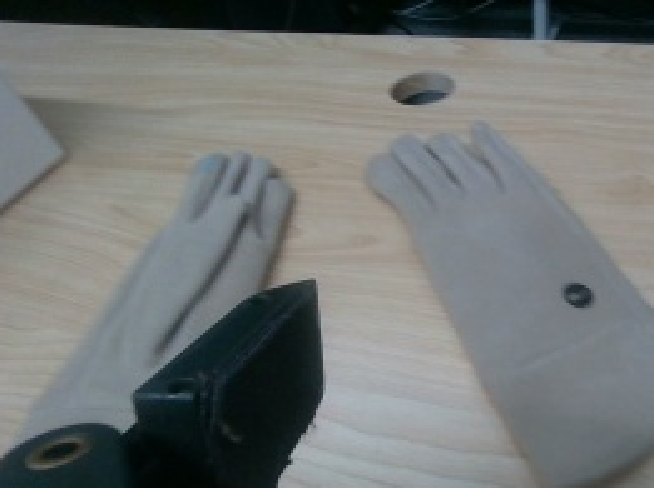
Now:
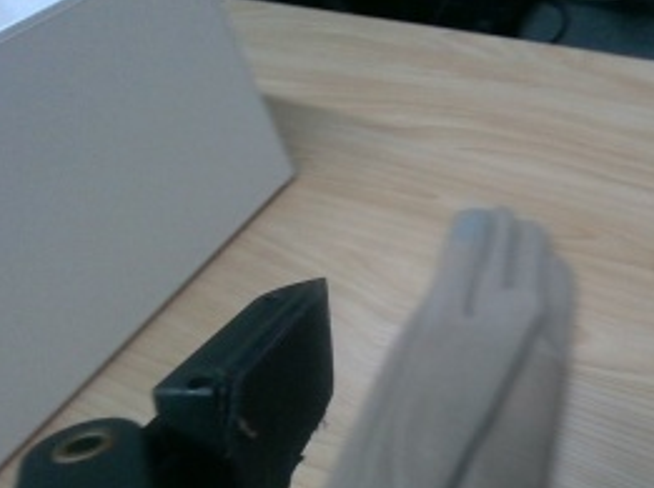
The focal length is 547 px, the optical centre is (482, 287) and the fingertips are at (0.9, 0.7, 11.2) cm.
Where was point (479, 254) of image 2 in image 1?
[212, 183]
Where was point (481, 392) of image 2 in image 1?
[194, 272]
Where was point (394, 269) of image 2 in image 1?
[149, 212]
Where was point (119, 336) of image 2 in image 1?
out of view
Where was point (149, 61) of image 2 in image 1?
out of view
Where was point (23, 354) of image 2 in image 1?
out of view
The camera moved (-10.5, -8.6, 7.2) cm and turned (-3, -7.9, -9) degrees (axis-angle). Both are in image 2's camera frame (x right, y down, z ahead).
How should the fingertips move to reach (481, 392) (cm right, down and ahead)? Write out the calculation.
Same point in image 1: (194, 272)
Lens distortion: small
With the camera's turn undone = (194, 272) rotated by (3, 7.9, 9) degrees = (291, 208)
Disparity in x = 291 − 481 = -190 px
Pixels from centre = 291 − 482 = -191 px
Depth = (focal length × move right − pixels from centre × move ahead) ÷ disparity = (547 × (-10.5) − (-191) × 7.2) ÷ (-190) = (-5743.5 − (-1375.2)) ÷ (-190) = -4368.3 ÷ (-190) = 23.0 cm
Right of the camera = (x − centre x) × depth ÷ focal length = (481 − 482) × 23.0 ÷ 547 = 0.0 cm
Down from the camera = (y − centre y) × depth ÷ focal length = (392 − 287) × 23.0 ÷ 547 = 4.4 cm
From the fingertips = (right, down, depth) − fingertips = (0.0, 4.4, 23.0) − (0.9, 0.7, 11.2) = (-0.9, 3.7, 11.8) cm
Between the fingers? no
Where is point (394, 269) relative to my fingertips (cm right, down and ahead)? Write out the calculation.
Same point in image 1: (149, 212)
Lens distortion: small
With the camera's turn undone = (149, 212) rotated by (3, 7.9, 9) degrees = (258, 146)
Disparity in x = 258 − 394 = -136 px
Pixels from centre = 258 − 482 = -224 px
Depth = (focal length × move right − pixels from centre × move ahead) ÷ disparity = (547 × (-10.5) − (-224) × 7.2) ÷ (-136) = (-5743.5 − (-1612.8)) ÷ (-136) = -4130.7 ÷ (-136) = 30.4 cm
Right of the camera = (x − centre x) × depth ÷ focal length = (394 − 482) × 30.4 ÷ 547 = -4.9 cm
Down from the camera = (y − centre y) × depth ÷ focal length = (269 − 287) × 30.4 ÷ 547 = -1.0 cm
From the fingertips = (right, down, depth) − fingertips = (-4.9, -1.0, 30.4) − (0.9, 0.7, 11.2) = (-5.8, -1.7, 19.2) cm
Between the fingers? no
